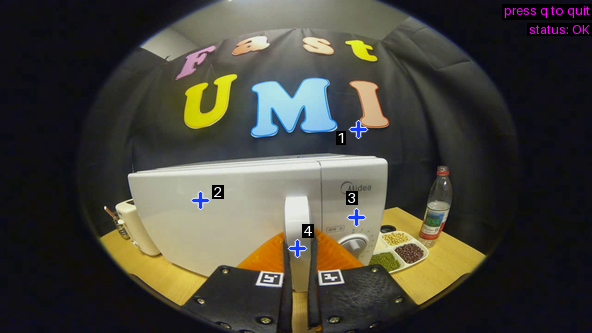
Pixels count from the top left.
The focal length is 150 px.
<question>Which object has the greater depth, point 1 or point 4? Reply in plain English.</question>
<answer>That would be point 1.</answer>
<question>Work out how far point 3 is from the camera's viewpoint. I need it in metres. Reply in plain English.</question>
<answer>Around 0.128 m.</answer>
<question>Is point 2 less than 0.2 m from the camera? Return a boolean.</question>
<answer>True</answer>
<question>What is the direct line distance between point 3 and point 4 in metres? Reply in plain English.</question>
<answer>approx 0.062 m</answer>
